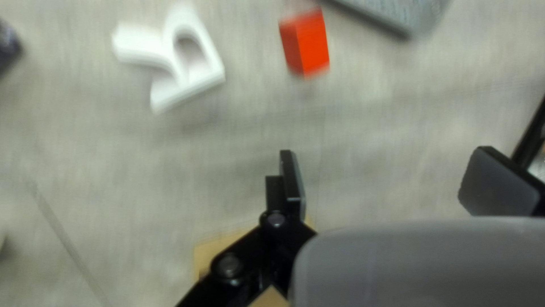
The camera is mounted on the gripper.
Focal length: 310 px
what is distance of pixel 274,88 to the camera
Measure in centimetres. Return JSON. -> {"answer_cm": 30.9}
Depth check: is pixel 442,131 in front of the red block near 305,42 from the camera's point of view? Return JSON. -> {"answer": false}
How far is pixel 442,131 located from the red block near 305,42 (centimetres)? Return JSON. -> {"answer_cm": 24.0}
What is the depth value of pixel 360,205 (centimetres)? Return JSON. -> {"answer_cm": 44.4}
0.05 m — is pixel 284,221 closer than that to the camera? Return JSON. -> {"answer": false}
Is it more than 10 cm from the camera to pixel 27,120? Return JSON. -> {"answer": true}
